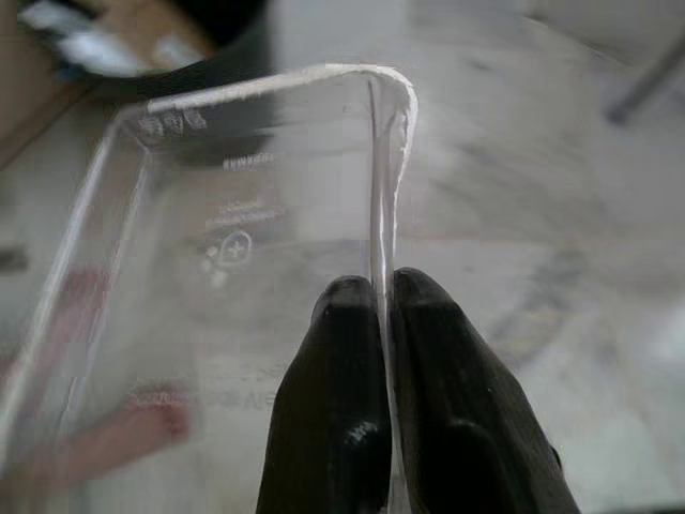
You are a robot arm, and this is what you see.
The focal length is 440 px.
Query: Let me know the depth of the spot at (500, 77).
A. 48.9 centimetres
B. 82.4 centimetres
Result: B
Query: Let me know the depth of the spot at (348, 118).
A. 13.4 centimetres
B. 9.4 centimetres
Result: A
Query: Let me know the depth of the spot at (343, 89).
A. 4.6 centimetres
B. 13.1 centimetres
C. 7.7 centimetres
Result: B
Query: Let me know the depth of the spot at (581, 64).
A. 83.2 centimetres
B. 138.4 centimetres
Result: A
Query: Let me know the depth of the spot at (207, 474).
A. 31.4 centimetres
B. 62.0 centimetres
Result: B
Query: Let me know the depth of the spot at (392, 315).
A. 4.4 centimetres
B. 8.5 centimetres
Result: B
